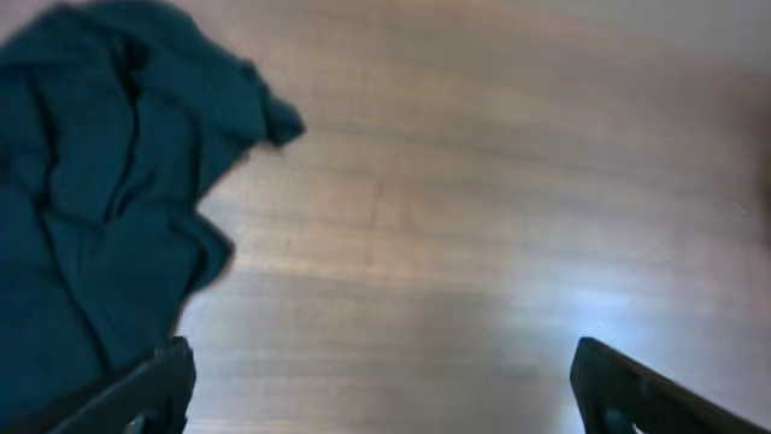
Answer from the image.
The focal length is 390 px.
From the end effector fingertips to the dark bunched mass at pixel (98, 181) it is 31 cm.
